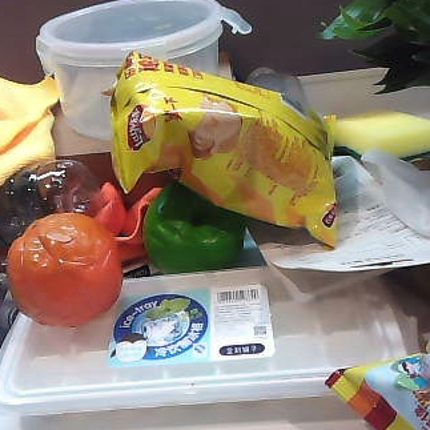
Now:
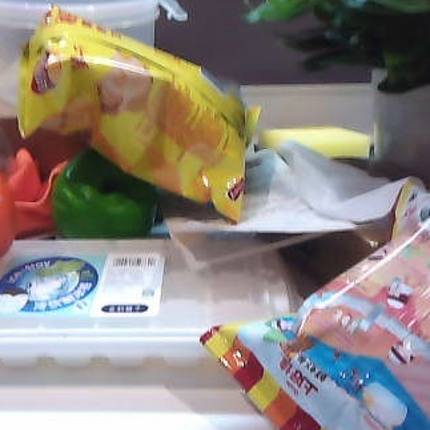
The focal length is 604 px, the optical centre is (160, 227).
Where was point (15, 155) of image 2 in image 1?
[100, 189]
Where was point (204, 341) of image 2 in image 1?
[330, 384]
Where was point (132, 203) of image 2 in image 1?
[225, 233]
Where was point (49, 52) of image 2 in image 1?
[141, 106]
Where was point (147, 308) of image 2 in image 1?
[263, 347]
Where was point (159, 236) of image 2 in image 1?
[254, 262]
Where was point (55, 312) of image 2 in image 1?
[176, 358]
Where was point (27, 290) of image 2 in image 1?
[144, 336]
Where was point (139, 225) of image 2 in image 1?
[233, 253]
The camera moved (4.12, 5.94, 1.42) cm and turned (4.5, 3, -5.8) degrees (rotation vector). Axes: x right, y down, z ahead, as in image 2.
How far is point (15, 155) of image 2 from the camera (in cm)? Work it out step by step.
Same point in image 1: (100, 189)
Lens distortion: small
Without the rotation = (100, 189) rotated by (-4.5, -3, 5.8) degrees = (70, 229)
Shift in y = 229 - 155 = 74 px
Pixels from centre = 229 - 227 = 2 px
Depth = (focal length * move down - pixels from centre * move ahead) / shift = (604 * 5.94 - 2 * 1.42) / 74 = (3587.76 - 2.84) / 74 = 3584.92 / 74 = 48.4 cm
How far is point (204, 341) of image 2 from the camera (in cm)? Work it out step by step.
Same point in image 1: (330, 384)
Lens distortion: small
Without the rotation = (330, 384) rotated by (-4.5, -3, 5.8) degrees = (281, 449)
Shift in y = 449 - 341 = 108 px
Pixels from centre = 449 - 227 = 222 px
Depth = (focal length * move down - pixels from centre * move ahead) / shift = (604 * 5.94 - 222 * 1.42) / 108 = (3587.76 - 315.24) / 108 = 3272.52 / 108 = 30.3 cm
